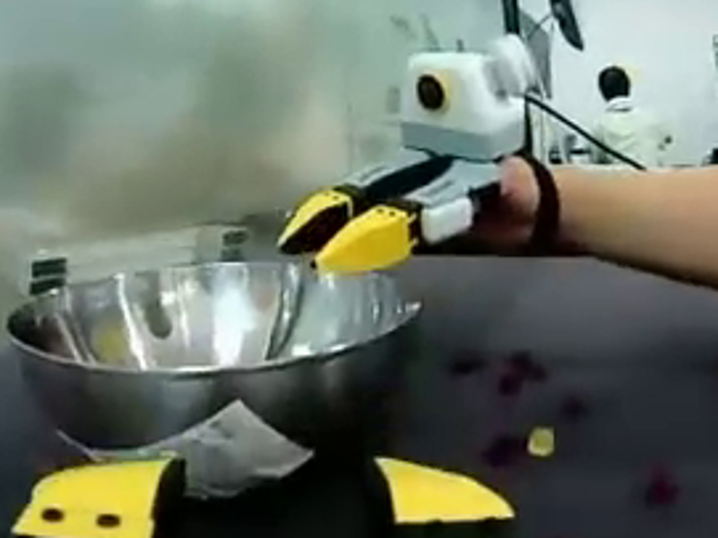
At what distance from the camera does the point at x=631, y=9 appear?

130.6 in

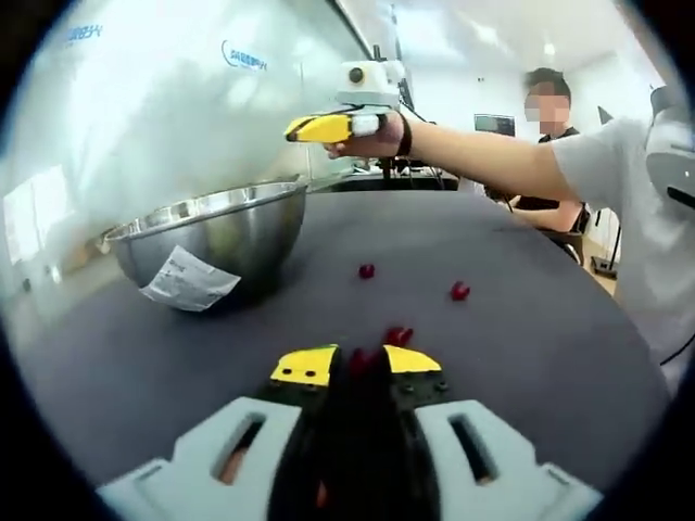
At what distance from the camera does the point at x=437, y=261 appear?

9.3 in

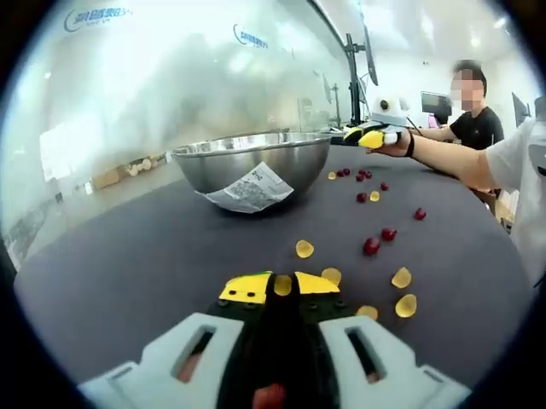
At what distance from the camera does the point at x=167, y=276 appear?

4.9 in

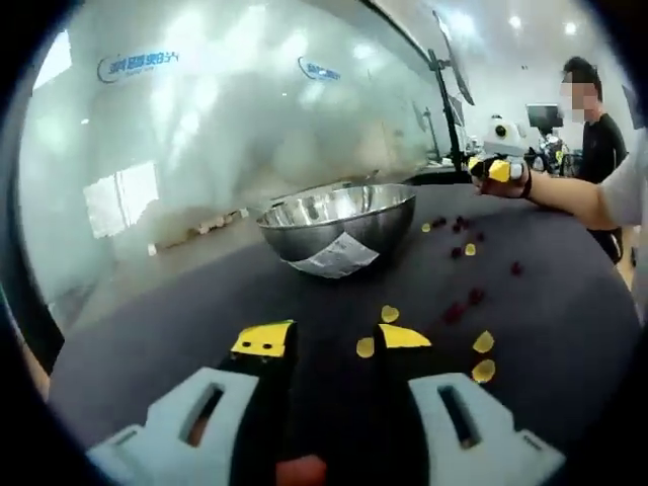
At what distance from the camera does the point at x=486, y=249 appear?

9.2 in

